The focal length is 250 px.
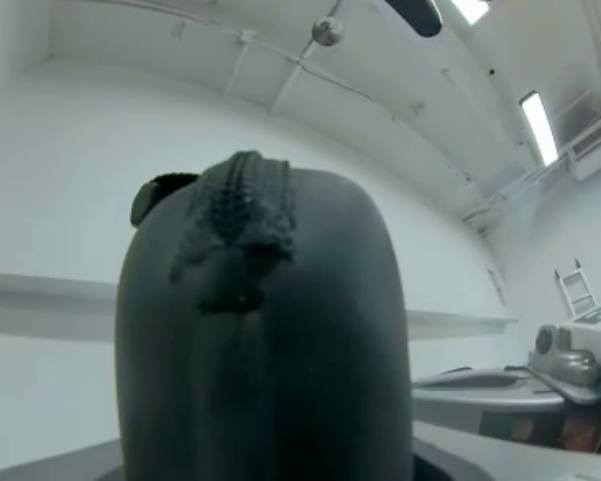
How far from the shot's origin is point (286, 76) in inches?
72.14

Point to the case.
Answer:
(265, 394)

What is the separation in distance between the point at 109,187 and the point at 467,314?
2.55 metres

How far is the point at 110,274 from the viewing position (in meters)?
0.68

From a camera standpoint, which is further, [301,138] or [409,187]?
[409,187]

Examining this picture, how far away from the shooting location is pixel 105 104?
1.15m

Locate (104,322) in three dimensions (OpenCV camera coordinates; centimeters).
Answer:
(-70.1, 25.7, 70.3)

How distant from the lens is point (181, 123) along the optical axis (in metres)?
1.34

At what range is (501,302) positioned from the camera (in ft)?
8.79

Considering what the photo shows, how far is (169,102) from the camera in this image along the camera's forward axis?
141.9 cm

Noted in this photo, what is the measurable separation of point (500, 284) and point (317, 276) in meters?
4.21

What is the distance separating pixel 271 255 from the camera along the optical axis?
0.06m

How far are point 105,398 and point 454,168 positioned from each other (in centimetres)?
355.2

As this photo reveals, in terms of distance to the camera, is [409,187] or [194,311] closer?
[194,311]

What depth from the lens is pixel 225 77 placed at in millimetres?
1766

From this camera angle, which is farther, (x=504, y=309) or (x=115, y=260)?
(x=504, y=309)

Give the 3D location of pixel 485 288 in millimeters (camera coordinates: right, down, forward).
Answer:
(2200, 464, 2522)

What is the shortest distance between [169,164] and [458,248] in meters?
2.90
